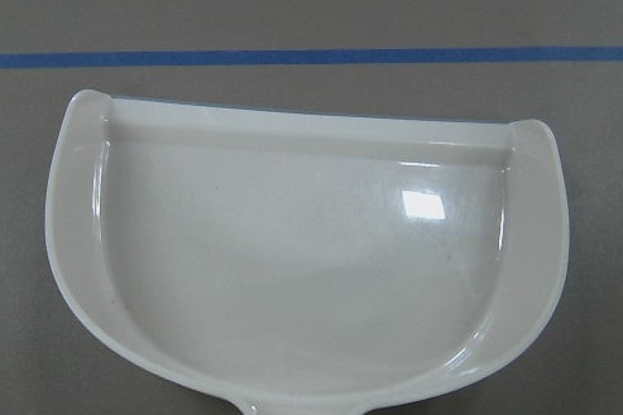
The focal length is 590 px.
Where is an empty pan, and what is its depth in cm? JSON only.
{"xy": [310, 268], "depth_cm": 27.0}
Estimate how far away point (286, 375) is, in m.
0.253
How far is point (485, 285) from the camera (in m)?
0.267
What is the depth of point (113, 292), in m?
0.256
